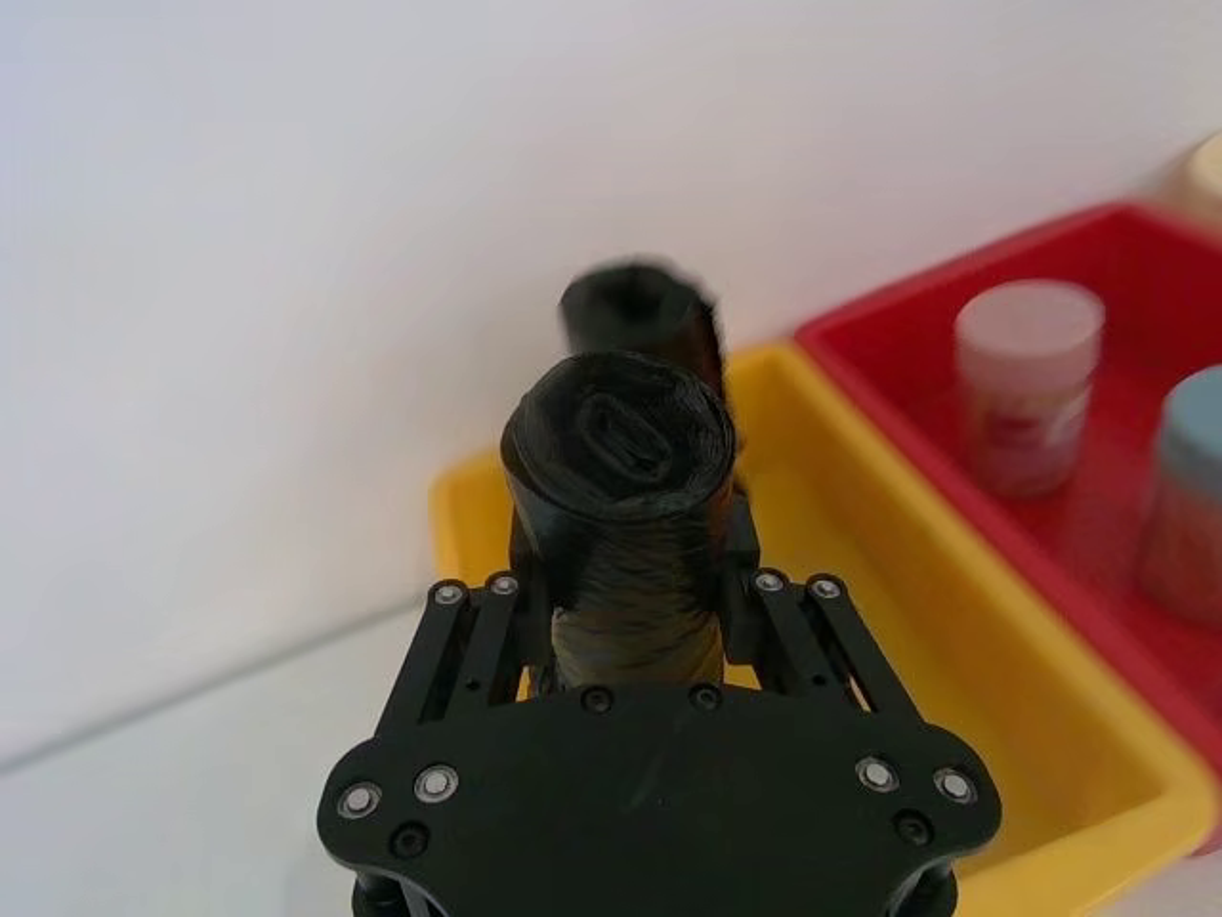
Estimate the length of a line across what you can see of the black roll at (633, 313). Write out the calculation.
True size ≈ 5.0 cm
Edges: (564, 293), (718, 338)
Apparent size = √((718 - 564)² + (338 - 293)²) = 160 px
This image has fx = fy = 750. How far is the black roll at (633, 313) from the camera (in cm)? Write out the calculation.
Depth = focal length · true size / apparent size = 750 · 5.0 / 160 = 23.4 cm
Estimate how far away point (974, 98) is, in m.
0.330
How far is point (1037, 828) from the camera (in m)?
0.232
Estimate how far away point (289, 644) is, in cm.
36.4
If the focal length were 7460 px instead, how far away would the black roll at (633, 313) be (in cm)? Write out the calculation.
Depth = focal length · true size / apparent size = 7460 · 5.0 / 160 = 233.1 cm
